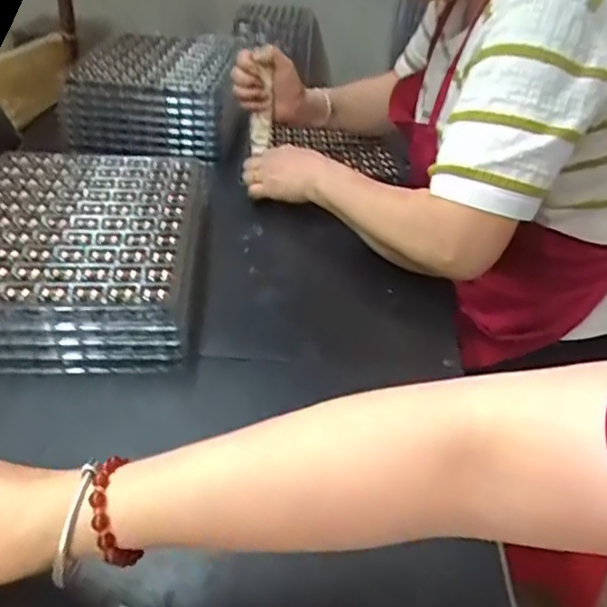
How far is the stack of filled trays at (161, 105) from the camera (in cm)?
105.9
